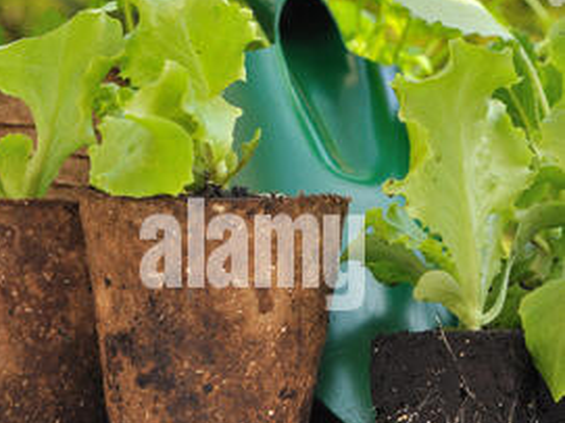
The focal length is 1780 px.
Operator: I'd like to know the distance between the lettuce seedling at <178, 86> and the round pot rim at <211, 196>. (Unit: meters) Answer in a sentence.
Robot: The direct distance between the lettuce seedling at <178, 86> and the round pot rim at <211, 196> works out to 0.039 meters.
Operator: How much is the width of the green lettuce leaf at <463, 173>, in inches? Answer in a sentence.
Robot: From the image, the width of the green lettuce leaf at <463, 173> is estimated at 1.7 inches.
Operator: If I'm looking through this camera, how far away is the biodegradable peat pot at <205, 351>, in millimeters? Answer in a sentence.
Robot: The z-distance from the camera to the biodegradable peat pot at <205, 351> is 517 millimeters.
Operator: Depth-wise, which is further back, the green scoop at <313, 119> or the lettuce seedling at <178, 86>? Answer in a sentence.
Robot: Of the green scoop at <313, 119> and the lettuce seedling at <178, 86>, the more distant from the viewpoint is the green scoop.
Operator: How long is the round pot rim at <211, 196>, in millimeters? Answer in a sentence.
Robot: The length of the round pot rim at <211, 196> is about 80 millimeters.
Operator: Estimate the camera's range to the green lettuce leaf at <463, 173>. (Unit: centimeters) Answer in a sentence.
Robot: In this image, the depth of the green lettuce leaf at <463, 173> is roughly 51.7 centimeters.
